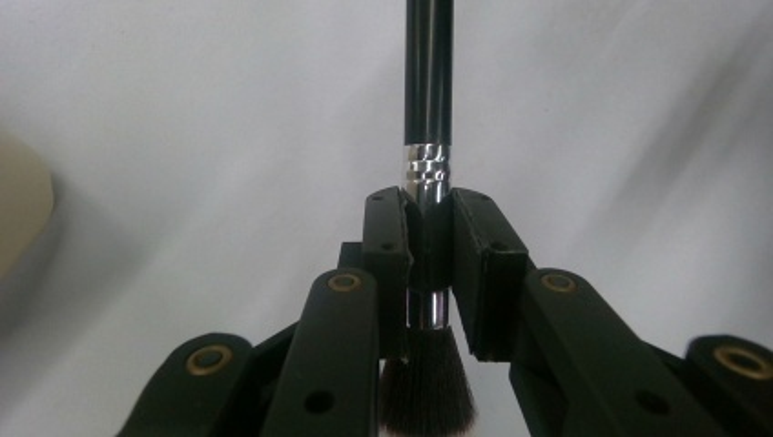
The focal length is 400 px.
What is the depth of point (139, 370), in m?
0.13
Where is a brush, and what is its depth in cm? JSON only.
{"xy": [425, 396], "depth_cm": 8.3}
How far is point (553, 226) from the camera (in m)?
0.17
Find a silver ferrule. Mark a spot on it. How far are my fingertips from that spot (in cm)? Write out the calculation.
Where the fingertips would meet: at (421, 225), depth ≈ 11.2 cm
Silver ferrule: at (427, 157), depth ≈ 8.6 cm
Ahead = object depth - fingertip depth = 8.6 - 11.2 = -2.6 cm
Right of the fingertips ≈ -0.1 cm
Down from the fingertips ≈ -1.5 cm
Straight-line distance = √(ahead² + right² + down²) = √((-2.6)² + (-0.1)² + (-1.5)²) = 3.0 cm
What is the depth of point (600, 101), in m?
0.18
